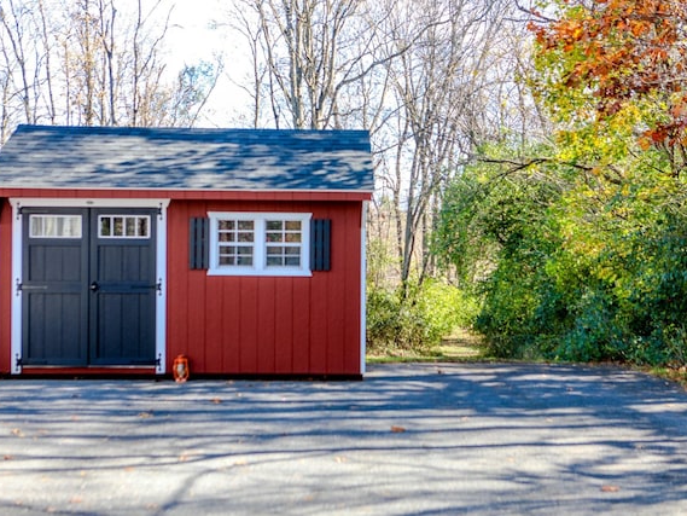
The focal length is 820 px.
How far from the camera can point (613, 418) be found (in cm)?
760

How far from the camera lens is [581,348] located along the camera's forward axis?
45.5ft

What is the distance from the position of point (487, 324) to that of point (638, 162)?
6611 millimetres

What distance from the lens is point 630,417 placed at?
7685mm

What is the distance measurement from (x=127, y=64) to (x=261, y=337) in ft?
58.4

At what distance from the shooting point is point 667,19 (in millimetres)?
9145

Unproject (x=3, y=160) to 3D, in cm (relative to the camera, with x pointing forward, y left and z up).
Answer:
(1030, 425, 122)

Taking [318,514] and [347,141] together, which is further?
[347,141]

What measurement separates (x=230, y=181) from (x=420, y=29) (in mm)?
13306

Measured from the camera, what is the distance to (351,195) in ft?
32.2

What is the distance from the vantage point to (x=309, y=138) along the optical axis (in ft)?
37.7

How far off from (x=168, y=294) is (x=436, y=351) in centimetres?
989

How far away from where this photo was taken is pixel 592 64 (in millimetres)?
9255

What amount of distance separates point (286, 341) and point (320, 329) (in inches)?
17.3

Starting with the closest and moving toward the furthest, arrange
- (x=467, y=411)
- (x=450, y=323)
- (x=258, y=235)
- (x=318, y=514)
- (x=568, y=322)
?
(x=318, y=514), (x=467, y=411), (x=258, y=235), (x=568, y=322), (x=450, y=323)

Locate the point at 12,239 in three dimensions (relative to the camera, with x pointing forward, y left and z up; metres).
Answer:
(10.01, 4.02, 0.22)

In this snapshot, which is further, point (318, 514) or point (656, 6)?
point (656, 6)

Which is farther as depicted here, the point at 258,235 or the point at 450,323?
the point at 450,323

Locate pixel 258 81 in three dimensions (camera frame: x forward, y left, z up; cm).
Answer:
(2496, 257, 535)

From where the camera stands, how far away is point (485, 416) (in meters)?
7.67

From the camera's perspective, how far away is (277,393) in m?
9.02

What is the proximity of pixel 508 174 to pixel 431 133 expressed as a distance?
5811 mm

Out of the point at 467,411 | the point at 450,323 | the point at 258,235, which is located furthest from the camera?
the point at 450,323
